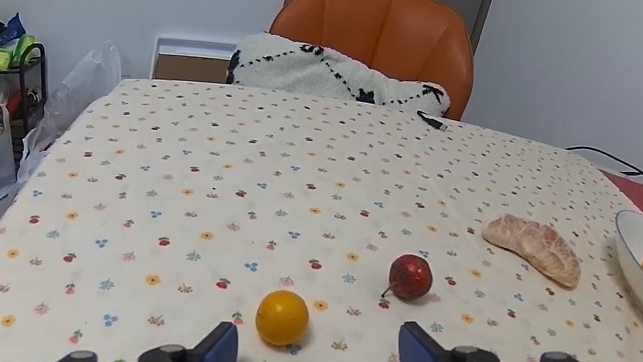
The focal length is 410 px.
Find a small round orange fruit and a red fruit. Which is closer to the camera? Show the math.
Small round orange fruit: at (283, 316), depth ≈ 18.1 cm
Red fruit: at (409, 271), depth ≈ 22.5 cm
Depths: 18.1 < 22.5
Answer: small round orange fruit
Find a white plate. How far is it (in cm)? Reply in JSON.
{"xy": [639, 234], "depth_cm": 34.9}
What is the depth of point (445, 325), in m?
0.225
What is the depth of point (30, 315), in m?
0.162
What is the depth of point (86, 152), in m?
0.284
